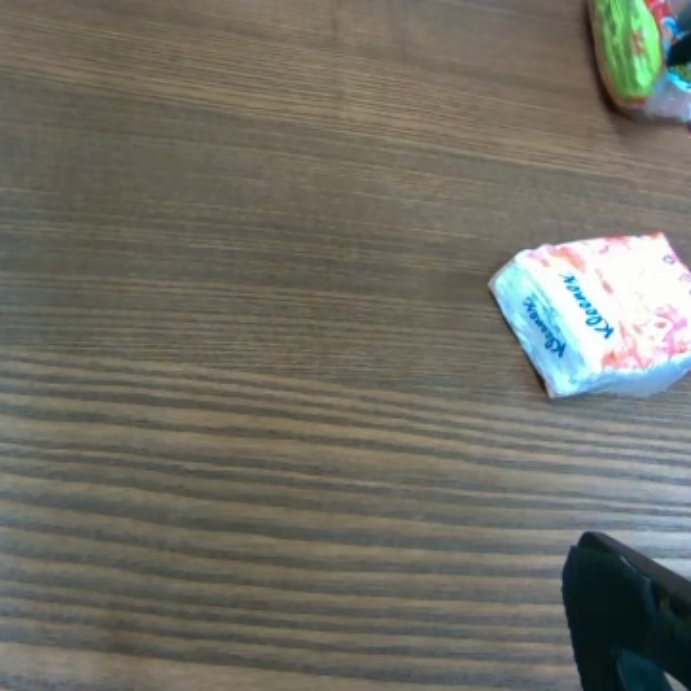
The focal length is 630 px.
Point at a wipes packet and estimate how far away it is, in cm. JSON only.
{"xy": [613, 319], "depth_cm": 22.4}
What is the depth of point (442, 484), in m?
0.219
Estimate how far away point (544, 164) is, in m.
0.296
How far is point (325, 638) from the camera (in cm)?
19.1
